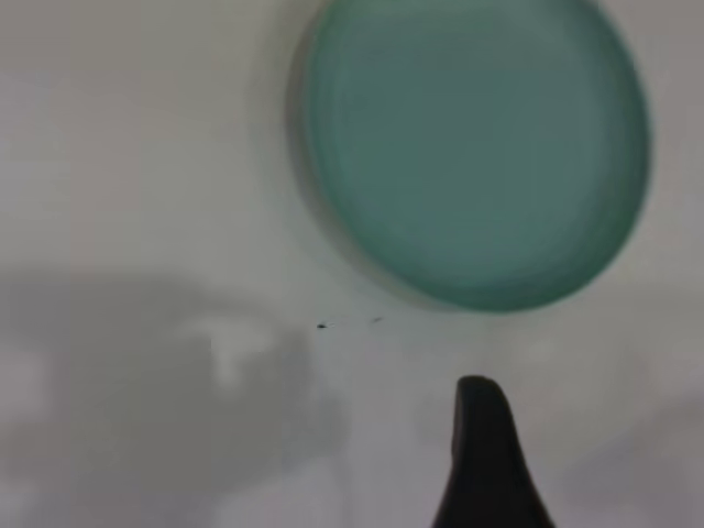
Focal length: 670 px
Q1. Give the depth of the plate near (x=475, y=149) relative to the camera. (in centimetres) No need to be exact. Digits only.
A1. 37

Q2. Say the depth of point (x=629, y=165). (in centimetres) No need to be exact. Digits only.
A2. 41

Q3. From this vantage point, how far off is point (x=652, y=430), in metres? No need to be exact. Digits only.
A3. 0.39

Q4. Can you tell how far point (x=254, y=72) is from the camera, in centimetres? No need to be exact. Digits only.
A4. 34

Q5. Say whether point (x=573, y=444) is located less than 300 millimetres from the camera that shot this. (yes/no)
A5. No.

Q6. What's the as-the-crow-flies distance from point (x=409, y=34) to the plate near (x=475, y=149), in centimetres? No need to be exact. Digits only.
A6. 7

